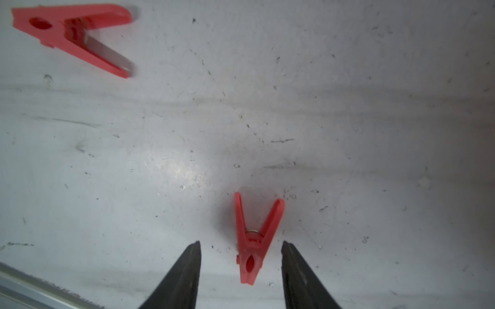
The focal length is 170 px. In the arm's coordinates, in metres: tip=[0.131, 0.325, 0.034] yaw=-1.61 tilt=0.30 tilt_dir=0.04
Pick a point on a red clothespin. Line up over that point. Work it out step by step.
Red clothespin: at (59, 25)
Spot straight below the gripper: (244, 235)
Error right in the image ≈ -0.097 m
Error up in the image ≈ 0.112 m
Image right, in the arm's axes = (cos(yaw), sin(yaw)) = (cos(-1.61), sin(-1.61)) = (-0.039, -0.999)
Image up, in the arm's axes = (-sin(yaw), cos(yaw)) = (0.999, -0.039)
Move = error right × image right + error up × image up = -0.097 × (-0.039, -0.999) + 0.112 × (0.999, -0.039) = (0.116, 0.093) m
Goal = tip + move = (0.131, 0.325) + (0.116, 0.093) = (0.247, 0.418) m
Length of the move = √(0.116² + 0.093²) = 0.149 m
Lined up before the move (within 0.02 m)? 0.149 ≥ 0.02, so no
